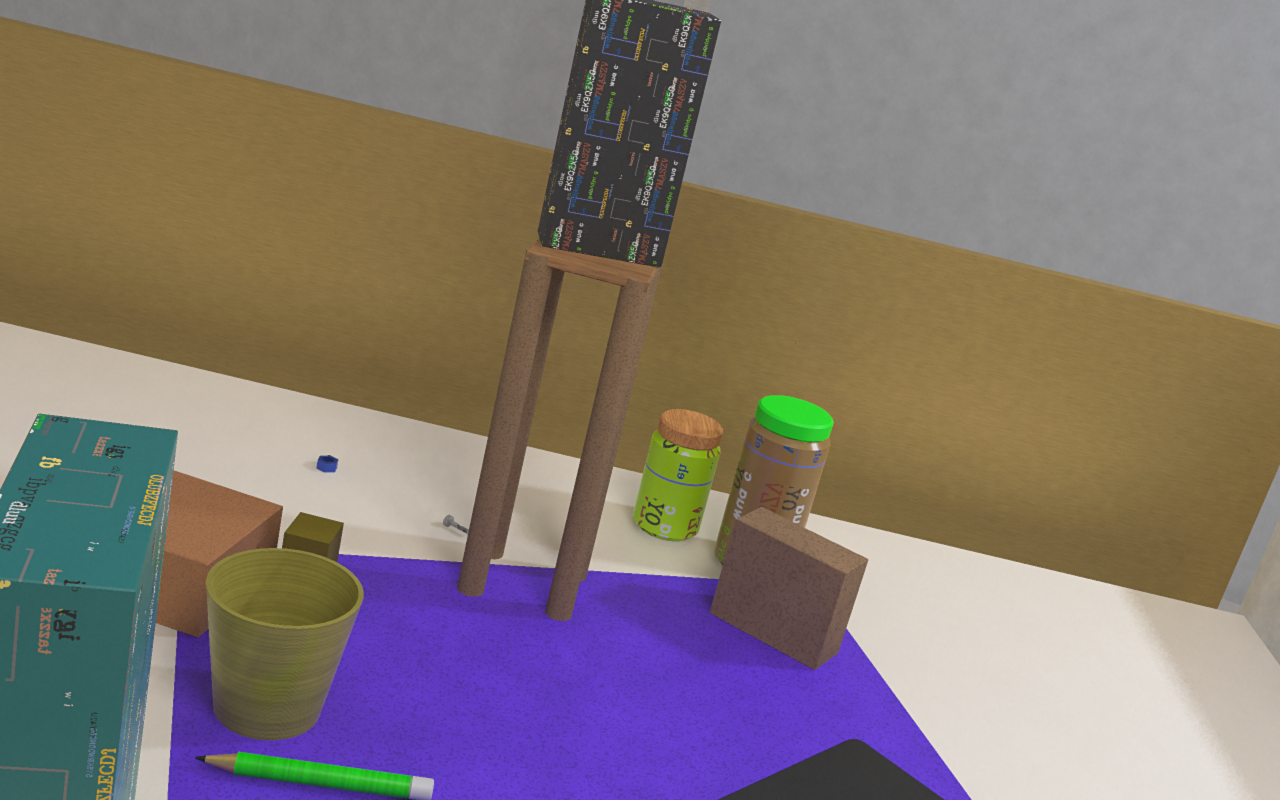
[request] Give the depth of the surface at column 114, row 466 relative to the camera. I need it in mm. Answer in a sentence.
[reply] From where the picture was taken, the surface at column 114, row 466 is about 611 millimetres away.
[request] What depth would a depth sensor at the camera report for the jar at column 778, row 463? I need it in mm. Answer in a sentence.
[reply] The range from the camera to the jar at column 778, row 463 is 1096 millimetres.
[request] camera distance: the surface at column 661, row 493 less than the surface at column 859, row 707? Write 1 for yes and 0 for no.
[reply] 0
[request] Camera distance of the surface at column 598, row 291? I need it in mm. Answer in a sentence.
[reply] The photo places the surface at column 598, row 291 at a depth of 1329 millimetres.
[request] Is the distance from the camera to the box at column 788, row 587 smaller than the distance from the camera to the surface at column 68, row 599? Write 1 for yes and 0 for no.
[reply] 0
